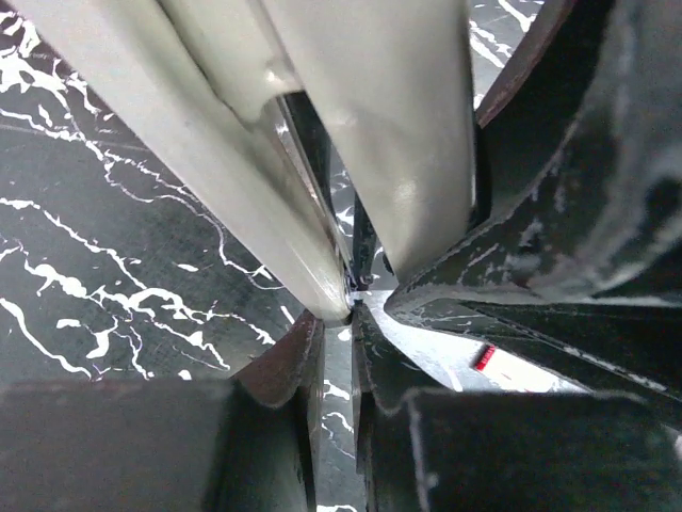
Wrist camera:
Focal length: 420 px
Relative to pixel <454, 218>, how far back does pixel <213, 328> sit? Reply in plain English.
Relative to the camera, pixel <213, 328> is deeper than pixel <454, 218> by 15 centimetres.

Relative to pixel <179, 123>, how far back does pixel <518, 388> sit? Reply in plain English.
Relative to the camera, pixel <518, 388> is deeper than pixel <179, 123> by 18 centimetres.

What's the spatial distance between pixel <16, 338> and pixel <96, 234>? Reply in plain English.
distance from pixel <16, 338> to pixel <96, 234> is roughly 7 centimetres

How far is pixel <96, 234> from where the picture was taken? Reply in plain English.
The camera is separated from pixel <96, 234> by 22 centimetres.

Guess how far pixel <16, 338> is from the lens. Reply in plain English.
Seen from the camera, pixel <16, 338> lies at a depth of 22 centimetres.

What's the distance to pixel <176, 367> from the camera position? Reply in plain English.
Pixel <176, 367> is at a depth of 23 centimetres.

